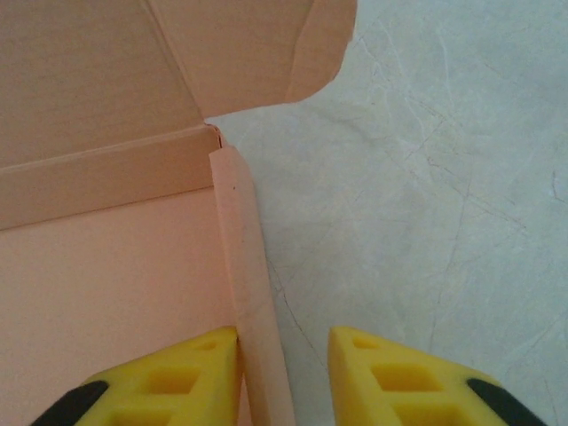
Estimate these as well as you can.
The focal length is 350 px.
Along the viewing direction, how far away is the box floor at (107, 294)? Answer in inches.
5.0 in
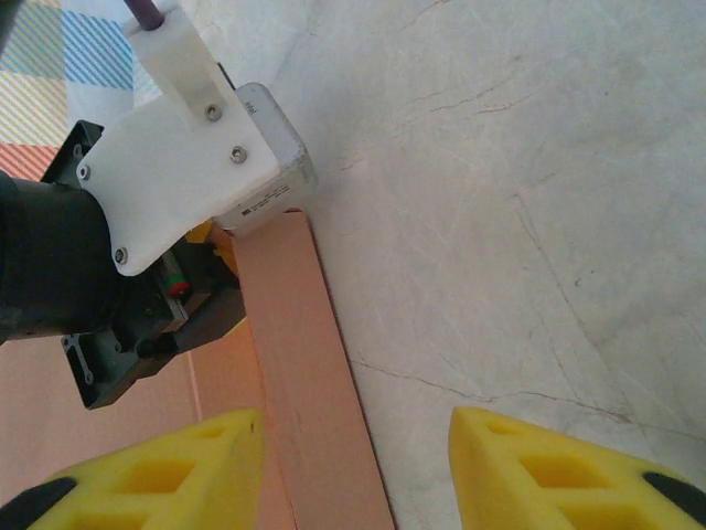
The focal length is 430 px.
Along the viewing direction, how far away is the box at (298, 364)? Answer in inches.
6.8 in
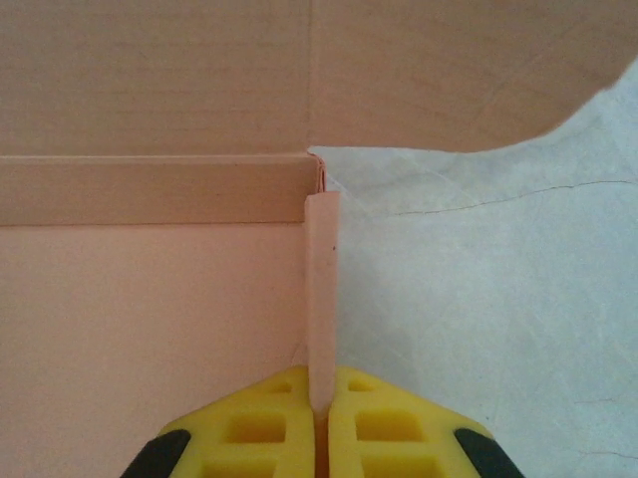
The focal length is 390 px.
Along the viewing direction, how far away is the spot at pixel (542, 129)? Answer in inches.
5.4 in
